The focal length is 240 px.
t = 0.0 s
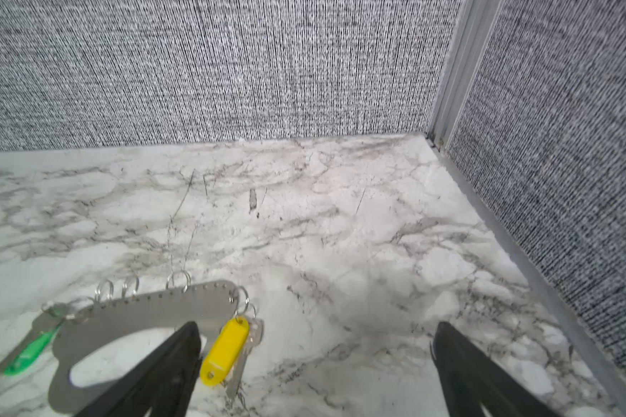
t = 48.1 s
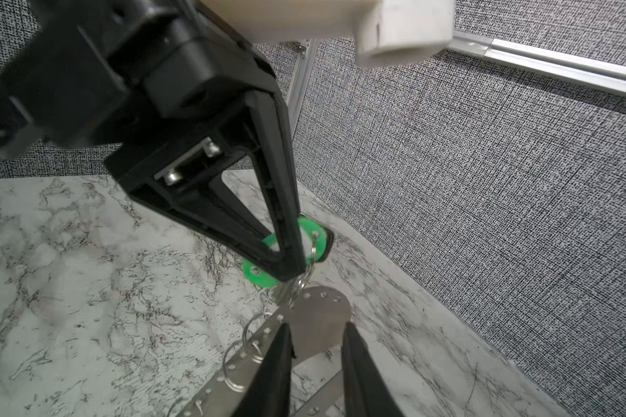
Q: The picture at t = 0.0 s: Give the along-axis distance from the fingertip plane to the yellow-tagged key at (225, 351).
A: In the gripper's forward direction, the gap from the tips to the yellow-tagged key at (225, 351) measures 6.0 centimeters.
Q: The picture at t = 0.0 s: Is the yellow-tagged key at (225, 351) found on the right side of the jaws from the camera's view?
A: no
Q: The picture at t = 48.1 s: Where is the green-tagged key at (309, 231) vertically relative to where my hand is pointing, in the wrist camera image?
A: To line the gripper up with the green-tagged key at (309, 231) in its own frame, it must move 2.1 centimeters up.
